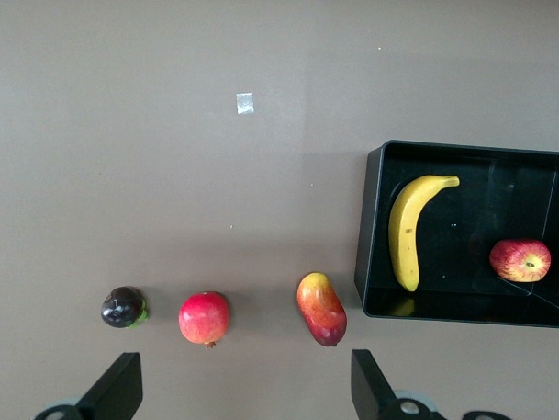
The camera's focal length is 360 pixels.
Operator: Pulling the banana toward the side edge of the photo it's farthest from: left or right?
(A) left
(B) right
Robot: (A) left
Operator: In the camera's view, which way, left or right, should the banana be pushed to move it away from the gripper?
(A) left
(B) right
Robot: (B) right
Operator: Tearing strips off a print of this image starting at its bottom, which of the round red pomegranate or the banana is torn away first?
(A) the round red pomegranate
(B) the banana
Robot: (A) the round red pomegranate
